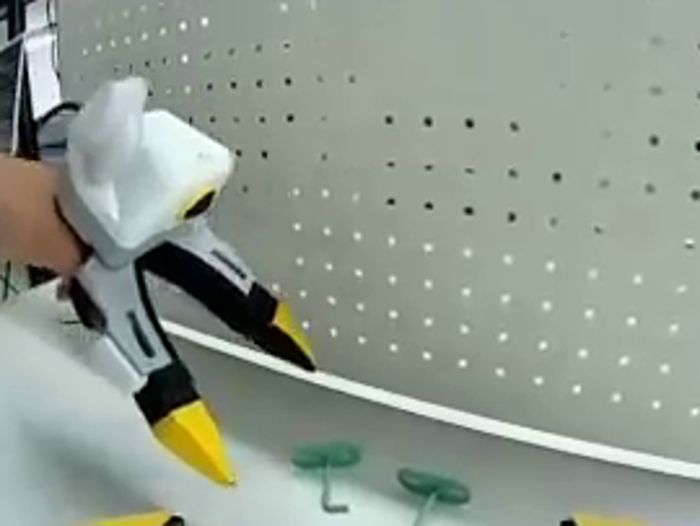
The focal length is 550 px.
| range to the surface at (14,304) | 61 cm. |
| est. distance the surface at (397,325) to the surface at (457,452) | 10 cm. |
| distance from camera to the surface at (252,231) | 42 cm. |
| the surface at (397,325) depth value | 37 cm. |
| farthest of the surface at (683,301) and the surface at (195,125) | The surface at (195,125). |
| the surface at (252,231) / the surface at (195,125) distance | 10 cm. |
